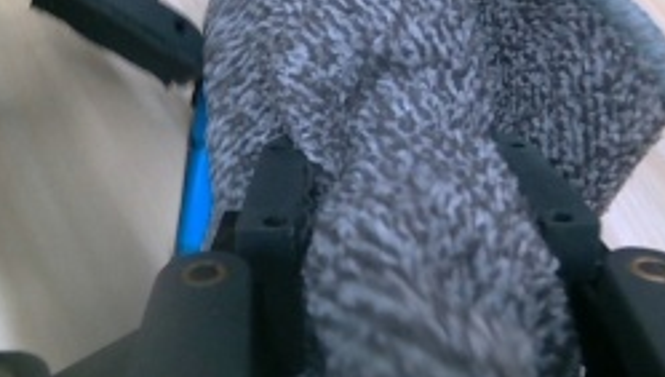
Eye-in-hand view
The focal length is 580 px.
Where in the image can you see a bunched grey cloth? (417, 92)
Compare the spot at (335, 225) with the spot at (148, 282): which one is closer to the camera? spot at (335, 225)
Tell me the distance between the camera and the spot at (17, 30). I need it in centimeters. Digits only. 17.2
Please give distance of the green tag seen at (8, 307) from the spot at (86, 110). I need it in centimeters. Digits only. no green tag in this image
